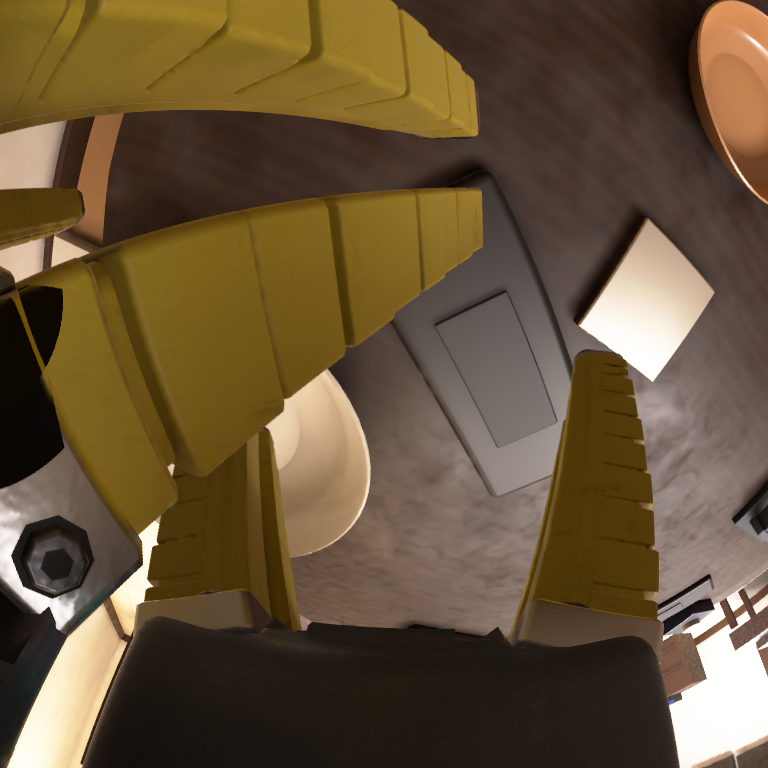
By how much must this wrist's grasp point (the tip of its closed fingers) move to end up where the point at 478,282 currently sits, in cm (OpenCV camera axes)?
(4.5, -6.8, 6.6)

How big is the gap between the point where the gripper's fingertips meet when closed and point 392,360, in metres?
0.11

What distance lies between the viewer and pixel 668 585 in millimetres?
416

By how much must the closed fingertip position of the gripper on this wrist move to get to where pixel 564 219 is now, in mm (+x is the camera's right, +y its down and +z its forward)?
(101, -110, 53)

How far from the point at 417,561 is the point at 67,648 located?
354.7 centimetres

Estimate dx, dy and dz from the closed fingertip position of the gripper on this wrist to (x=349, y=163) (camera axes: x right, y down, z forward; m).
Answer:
(-0.031, -0.137, 0.047)

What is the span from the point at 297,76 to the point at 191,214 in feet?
0.77

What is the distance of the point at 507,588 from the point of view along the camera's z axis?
39.9 centimetres

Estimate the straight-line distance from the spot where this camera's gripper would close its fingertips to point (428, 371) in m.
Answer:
0.10

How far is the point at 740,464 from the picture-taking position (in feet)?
0.94

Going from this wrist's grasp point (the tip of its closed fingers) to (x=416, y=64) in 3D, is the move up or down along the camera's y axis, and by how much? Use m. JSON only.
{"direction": "up", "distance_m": 0.054}

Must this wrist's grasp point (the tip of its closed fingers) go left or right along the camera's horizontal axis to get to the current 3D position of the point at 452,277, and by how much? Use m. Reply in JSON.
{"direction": "right", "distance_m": 0.029}

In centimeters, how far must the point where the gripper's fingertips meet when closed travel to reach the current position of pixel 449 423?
12.9

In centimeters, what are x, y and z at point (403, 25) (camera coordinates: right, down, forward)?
(0.3, -5.1, 3.6)

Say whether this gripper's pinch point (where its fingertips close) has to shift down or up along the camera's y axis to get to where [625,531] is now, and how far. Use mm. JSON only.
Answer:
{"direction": "down", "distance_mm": 21}

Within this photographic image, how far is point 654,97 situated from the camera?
5.75 inches

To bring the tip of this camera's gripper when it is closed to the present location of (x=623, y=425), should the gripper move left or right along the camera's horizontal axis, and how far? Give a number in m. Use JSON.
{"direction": "right", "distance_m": 0.053}

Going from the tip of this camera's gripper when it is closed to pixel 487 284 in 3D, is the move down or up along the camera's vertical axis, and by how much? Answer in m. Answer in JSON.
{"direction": "up", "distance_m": 0.067}

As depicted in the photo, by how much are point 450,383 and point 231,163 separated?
8.02 inches

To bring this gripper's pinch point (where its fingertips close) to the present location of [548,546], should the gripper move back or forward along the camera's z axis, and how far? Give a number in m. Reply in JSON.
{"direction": "back", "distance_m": 0.084}
